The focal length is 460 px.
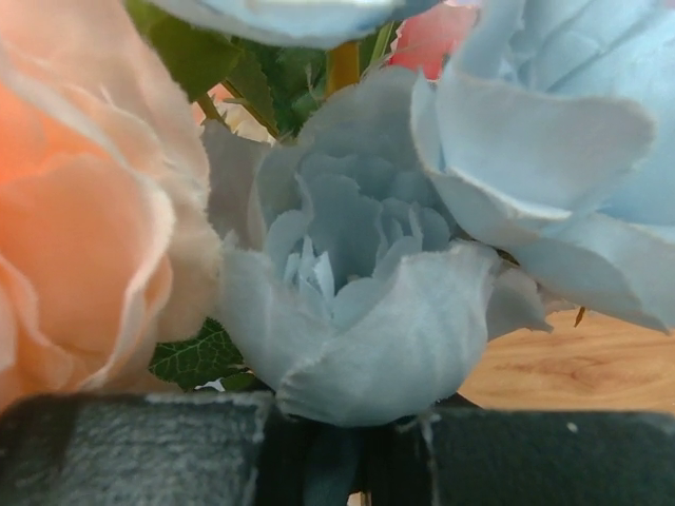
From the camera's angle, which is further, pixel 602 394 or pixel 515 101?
pixel 602 394

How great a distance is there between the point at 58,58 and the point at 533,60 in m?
0.070

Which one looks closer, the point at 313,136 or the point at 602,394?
the point at 313,136

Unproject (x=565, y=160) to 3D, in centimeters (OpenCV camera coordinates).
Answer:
(3.5, -1.4, 6.9)

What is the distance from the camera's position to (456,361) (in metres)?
0.068

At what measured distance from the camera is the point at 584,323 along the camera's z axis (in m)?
0.592

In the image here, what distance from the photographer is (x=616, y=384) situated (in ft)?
1.675

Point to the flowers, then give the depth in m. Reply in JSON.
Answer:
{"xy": [353, 274], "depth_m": 0.084}

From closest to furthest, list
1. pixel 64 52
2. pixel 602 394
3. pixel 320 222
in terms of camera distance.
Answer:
pixel 64 52 → pixel 320 222 → pixel 602 394

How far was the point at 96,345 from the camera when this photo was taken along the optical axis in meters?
0.065

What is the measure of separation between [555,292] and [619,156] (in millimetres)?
26

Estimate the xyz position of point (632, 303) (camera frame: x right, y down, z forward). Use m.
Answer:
(0.049, 0.008, 0.073)

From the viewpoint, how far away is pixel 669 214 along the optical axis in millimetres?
69

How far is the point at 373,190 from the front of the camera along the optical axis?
8.4cm

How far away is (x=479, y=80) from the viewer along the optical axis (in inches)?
2.78

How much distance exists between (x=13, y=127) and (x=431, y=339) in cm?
6.2

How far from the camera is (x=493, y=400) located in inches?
20.76
